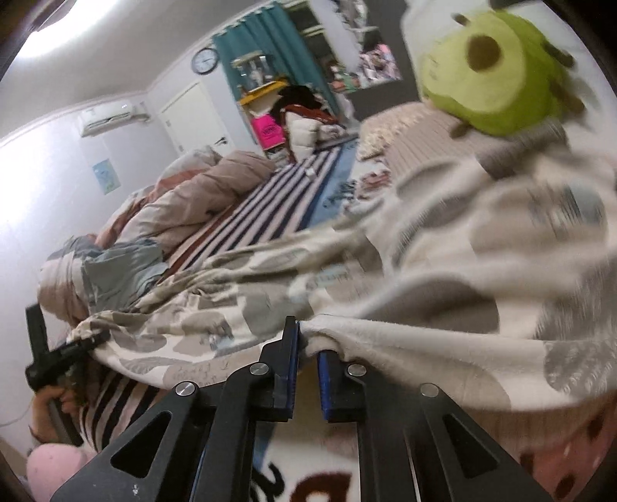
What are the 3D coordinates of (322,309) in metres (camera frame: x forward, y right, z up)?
(0.200, 0.016, -0.040)

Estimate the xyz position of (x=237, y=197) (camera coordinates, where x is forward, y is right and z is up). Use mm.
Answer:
(1019, -297, 297)

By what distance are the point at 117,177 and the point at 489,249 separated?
3239mm

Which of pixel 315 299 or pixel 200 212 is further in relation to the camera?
pixel 200 212

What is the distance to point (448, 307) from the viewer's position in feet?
0.357

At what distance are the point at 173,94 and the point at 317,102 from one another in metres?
2.378

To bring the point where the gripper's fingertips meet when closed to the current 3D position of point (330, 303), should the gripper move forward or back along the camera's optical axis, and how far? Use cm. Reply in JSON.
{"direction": "forward", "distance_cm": 6.4}

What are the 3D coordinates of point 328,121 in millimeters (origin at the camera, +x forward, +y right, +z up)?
(1693, 208, 1158)

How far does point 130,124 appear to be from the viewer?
7.217 feet

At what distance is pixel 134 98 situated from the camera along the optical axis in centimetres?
218.2

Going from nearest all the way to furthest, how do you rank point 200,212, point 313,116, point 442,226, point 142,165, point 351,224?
1. point 442,226
2. point 351,224
3. point 200,212
4. point 313,116
5. point 142,165

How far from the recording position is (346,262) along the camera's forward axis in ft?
0.993

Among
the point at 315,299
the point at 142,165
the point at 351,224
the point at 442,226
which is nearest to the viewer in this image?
the point at 442,226

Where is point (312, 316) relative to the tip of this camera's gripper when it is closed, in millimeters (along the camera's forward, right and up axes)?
(79, 7, -11)

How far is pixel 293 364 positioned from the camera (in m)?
0.084

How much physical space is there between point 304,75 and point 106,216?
9.010ft

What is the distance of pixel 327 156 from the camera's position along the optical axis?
39.11 inches

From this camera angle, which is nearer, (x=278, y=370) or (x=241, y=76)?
(x=278, y=370)

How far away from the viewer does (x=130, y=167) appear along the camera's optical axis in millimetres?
2246

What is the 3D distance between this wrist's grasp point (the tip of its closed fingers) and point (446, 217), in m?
0.131

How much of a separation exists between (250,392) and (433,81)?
1.943ft

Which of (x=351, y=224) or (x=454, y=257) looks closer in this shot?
(x=454, y=257)

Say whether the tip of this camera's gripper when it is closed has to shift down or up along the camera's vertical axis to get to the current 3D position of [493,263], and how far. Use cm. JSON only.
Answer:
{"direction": "up", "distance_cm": 3.6}

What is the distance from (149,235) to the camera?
75.6cm

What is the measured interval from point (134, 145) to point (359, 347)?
3.559 m

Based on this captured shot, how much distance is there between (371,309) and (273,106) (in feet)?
7.425

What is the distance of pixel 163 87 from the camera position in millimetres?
2351
